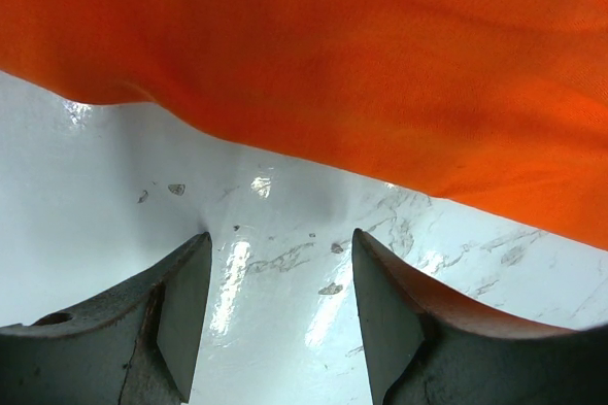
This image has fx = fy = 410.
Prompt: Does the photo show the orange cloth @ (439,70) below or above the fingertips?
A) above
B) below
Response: A) above

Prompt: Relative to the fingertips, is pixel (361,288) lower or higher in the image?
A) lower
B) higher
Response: A) lower

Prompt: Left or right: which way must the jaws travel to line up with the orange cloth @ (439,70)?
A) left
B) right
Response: B) right

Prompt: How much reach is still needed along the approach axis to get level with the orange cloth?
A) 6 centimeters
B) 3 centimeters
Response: B) 3 centimeters

